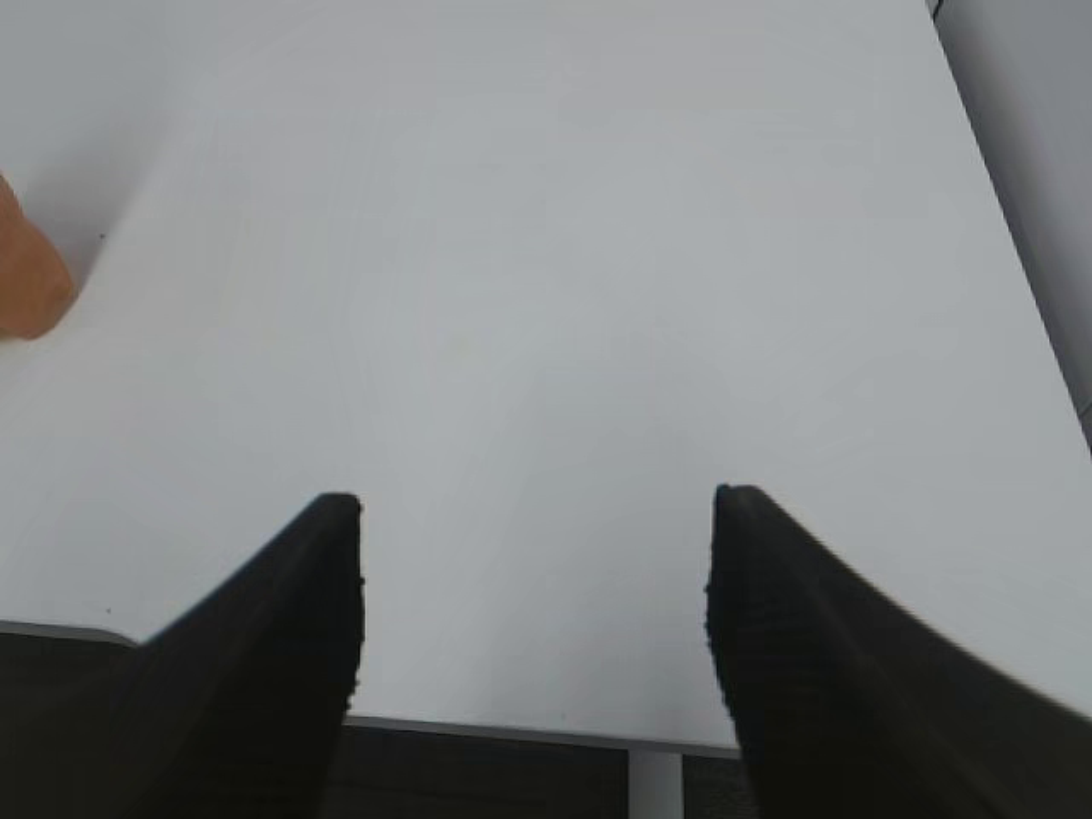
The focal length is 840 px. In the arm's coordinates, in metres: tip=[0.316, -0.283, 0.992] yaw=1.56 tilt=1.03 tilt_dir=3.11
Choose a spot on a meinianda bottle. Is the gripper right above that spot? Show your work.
Meinianda bottle: pixel (26, 273)
Where the gripper would land: (503, 802)
Error right in the picture ≈ -0.232 m
Error up in the picture ≈ 0.227 m
Picture right, in the arm's axes = (cos(yaw), sin(yaw)) = (cos(1.56), sin(1.56)) = (0.011, 1.000)
Picture up, in the arm's axes = (-sin(yaw), cos(yaw)) = (-1.000, 0.011)
Move = error right * picture right + error up * picture up = -0.232 * (0.011, 1.000) + 0.227 * (-1.000, 0.011) = (-0.230, -0.230) m
New position = tip + move = (0.316, -0.283) + (-0.230, -0.230) = (0.086, -0.513) m
Distance to move = sqrt((-0.230)^2 + (-0.230)^2) = 0.325 m
Lined up (within 0.02 m)? 0.325 >= 0.02, so no
